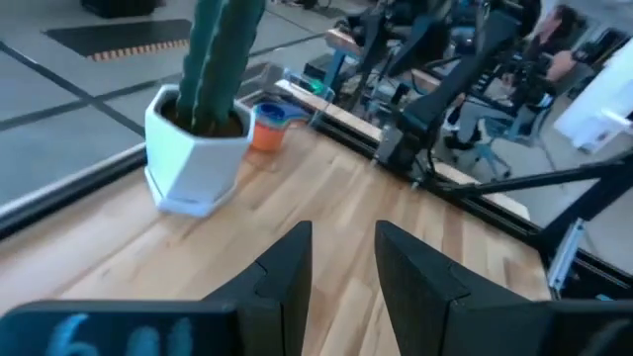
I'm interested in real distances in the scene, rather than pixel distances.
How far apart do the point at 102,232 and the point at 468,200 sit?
70.3 centimetres

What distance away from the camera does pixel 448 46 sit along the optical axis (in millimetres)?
387

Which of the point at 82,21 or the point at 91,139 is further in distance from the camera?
the point at 82,21

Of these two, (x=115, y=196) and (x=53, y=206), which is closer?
(x=53, y=206)

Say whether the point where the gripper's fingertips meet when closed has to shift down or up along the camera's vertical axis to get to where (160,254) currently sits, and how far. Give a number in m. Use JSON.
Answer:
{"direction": "down", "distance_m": 0.074}

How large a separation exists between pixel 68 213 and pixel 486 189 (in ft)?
2.434

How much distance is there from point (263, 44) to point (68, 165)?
274.0 cm

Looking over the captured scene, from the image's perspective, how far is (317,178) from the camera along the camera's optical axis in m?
0.633

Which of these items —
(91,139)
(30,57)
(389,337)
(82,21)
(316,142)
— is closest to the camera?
(389,337)

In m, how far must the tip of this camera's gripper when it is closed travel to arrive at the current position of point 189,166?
0.330

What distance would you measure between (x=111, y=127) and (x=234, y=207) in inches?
69.11

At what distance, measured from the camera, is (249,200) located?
1.725ft

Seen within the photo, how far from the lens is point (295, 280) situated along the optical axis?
6.7 centimetres

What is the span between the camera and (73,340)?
0.036 meters

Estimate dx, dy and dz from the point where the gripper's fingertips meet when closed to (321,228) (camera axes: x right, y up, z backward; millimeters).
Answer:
(-5, -61, -423)

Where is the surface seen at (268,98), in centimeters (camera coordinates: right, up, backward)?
(-12.3, 20.2, -78.8)

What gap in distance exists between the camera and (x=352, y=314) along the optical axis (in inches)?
16.81

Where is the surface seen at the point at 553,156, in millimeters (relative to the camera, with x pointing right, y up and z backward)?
(2928, 299, -3956)

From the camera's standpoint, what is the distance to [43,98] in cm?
183.6

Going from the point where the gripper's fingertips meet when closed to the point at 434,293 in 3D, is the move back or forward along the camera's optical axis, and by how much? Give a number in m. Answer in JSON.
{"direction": "back", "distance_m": 0.046}

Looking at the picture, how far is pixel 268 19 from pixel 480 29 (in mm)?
4845

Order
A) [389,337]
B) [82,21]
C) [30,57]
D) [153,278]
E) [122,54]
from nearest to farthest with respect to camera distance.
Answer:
[153,278] → [389,337] → [30,57] → [122,54] → [82,21]

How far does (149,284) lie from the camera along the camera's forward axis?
1.205 feet

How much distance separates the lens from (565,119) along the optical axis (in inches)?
170.26

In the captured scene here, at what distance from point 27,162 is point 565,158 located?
5197 mm

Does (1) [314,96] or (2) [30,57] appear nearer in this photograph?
(1) [314,96]

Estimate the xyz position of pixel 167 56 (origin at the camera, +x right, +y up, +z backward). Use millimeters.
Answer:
(-1293, 1062, -2727)
